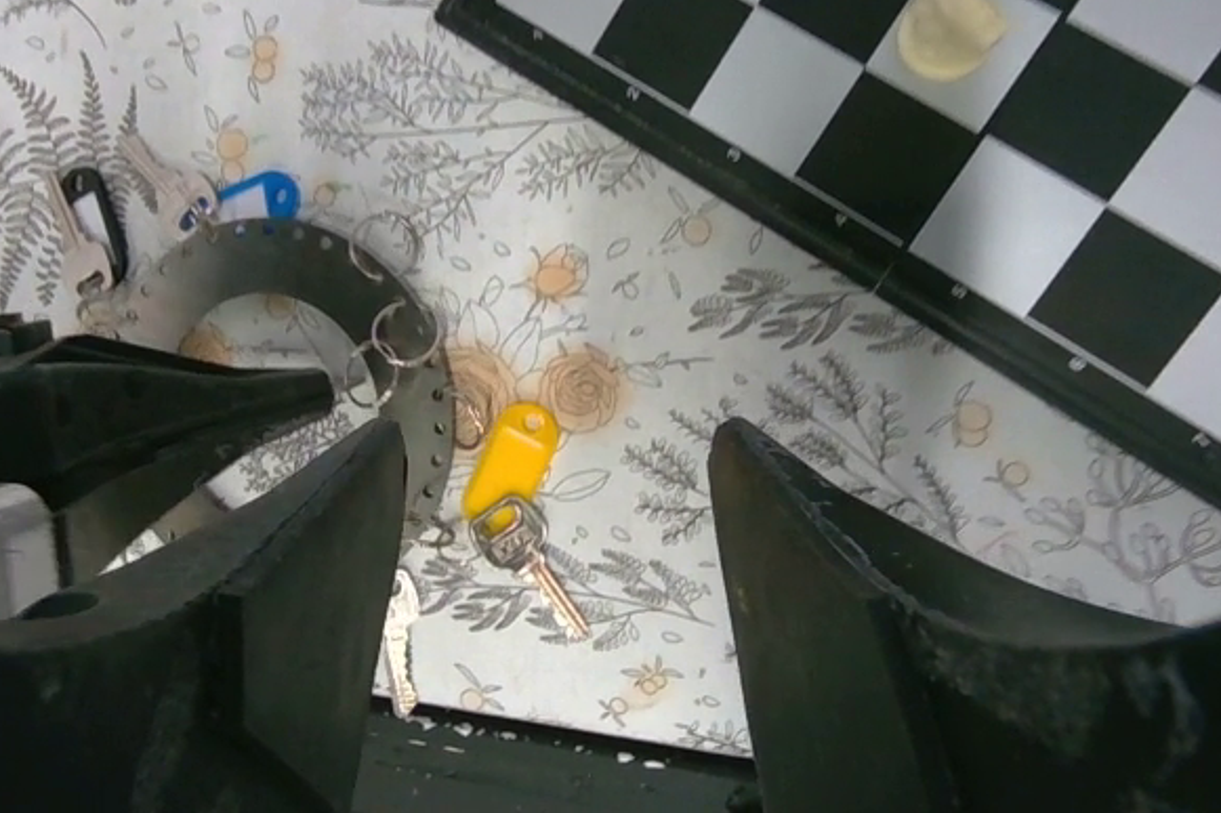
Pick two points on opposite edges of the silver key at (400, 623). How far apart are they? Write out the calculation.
Actual size ≈ 5.2 cm
Edges: (399, 715), (402, 570)
Size in the image = √((402 - 399)² + (715 - 570)²) = 145 px
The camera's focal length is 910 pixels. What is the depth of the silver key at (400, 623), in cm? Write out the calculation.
Distance from the camera = focal length · actual size / size in the image = 910 · 5.2 / 145 = 32.6 cm
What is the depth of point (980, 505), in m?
0.269
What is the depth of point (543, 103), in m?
0.300
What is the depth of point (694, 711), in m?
0.294
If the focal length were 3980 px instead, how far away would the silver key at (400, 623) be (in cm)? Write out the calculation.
Distance from the camera = focal length · actual size / size in the image = 3980 · 5.2 / 145 = 142.7 cm
